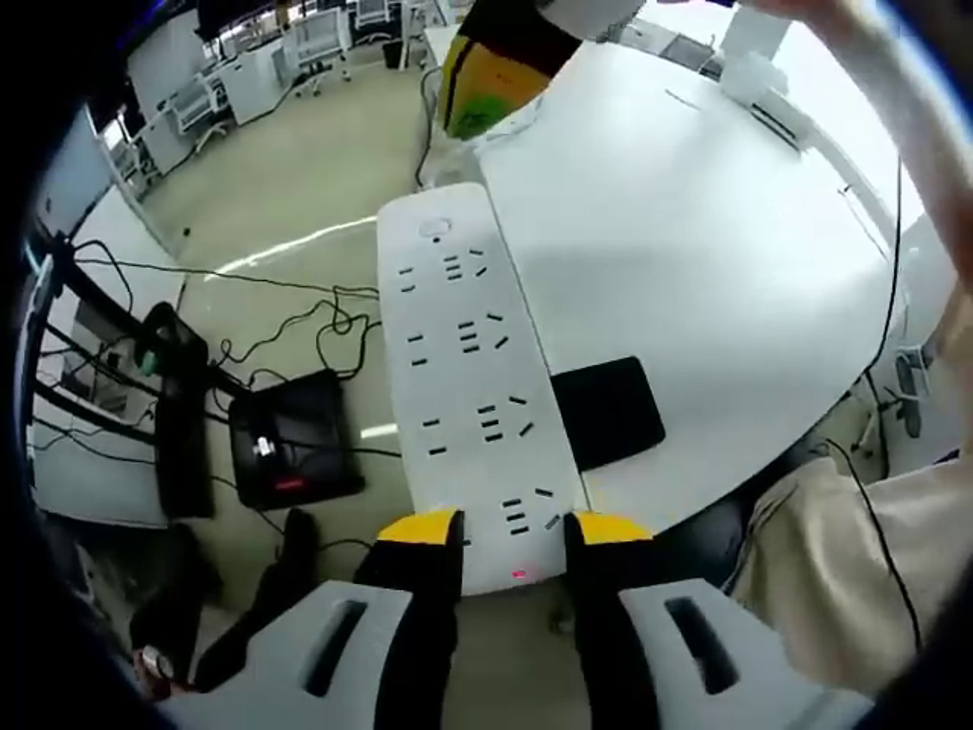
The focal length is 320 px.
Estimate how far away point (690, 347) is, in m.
0.178
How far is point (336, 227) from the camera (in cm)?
111.4
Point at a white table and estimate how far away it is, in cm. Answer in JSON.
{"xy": [715, 259], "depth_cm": 21.4}
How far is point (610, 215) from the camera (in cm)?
21.4
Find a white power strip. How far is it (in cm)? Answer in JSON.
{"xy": [464, 388], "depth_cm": 14.3}
